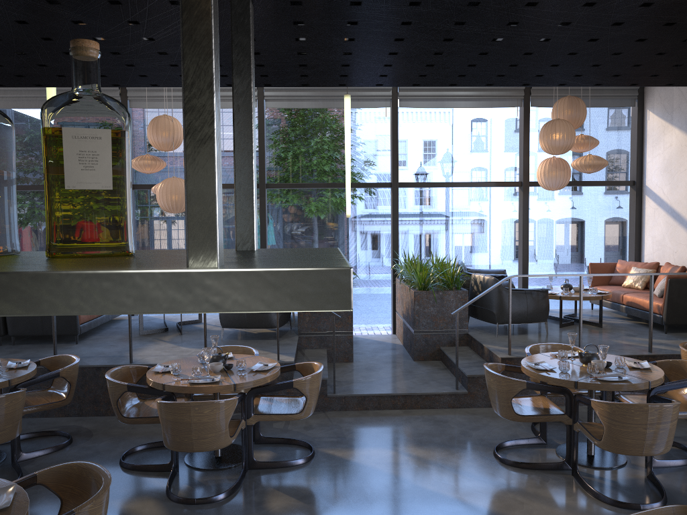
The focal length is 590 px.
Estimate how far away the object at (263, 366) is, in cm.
496.4
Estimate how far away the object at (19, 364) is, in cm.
513.5
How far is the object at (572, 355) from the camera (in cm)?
532.6
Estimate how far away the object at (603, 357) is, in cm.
468.2
